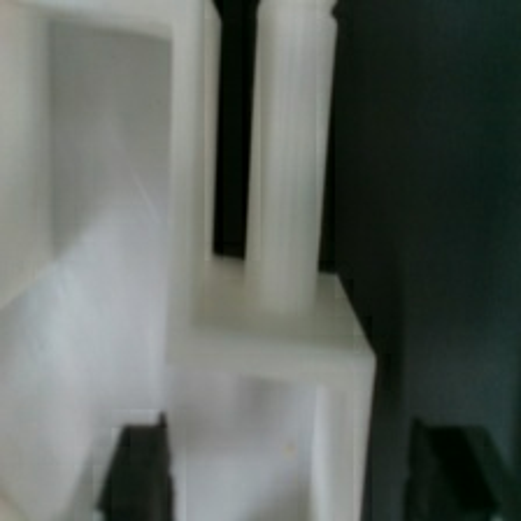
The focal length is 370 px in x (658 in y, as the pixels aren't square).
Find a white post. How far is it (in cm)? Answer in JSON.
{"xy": [291, 143], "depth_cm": 6.7}
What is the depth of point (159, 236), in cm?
8.5
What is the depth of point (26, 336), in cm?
8.7
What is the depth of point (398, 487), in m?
0.098
